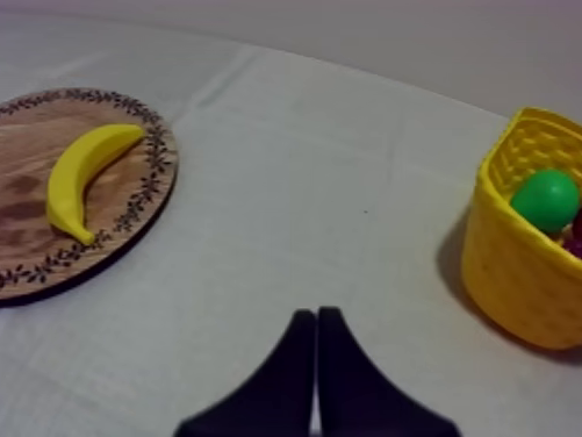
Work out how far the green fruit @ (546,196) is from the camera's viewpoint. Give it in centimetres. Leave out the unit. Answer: 38.5
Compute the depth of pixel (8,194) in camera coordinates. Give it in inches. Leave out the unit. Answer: 14.3
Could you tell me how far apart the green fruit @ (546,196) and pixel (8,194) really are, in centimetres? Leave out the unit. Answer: 51.1
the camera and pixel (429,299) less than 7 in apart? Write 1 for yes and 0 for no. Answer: 0
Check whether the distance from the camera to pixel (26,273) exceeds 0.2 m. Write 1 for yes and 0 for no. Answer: 1
